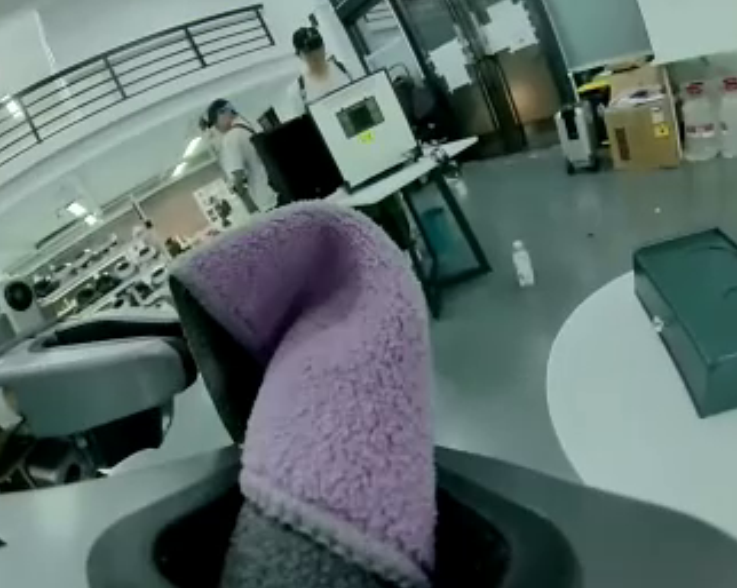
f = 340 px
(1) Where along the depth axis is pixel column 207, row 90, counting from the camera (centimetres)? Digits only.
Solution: 371.5
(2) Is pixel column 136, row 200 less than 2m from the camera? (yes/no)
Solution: No.
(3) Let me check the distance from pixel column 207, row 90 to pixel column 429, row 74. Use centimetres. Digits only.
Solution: 283.2
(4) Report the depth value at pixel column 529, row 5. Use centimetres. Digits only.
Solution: 263.8
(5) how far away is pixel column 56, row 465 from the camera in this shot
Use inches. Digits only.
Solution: 5.1
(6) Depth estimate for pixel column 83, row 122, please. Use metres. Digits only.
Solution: 3.025
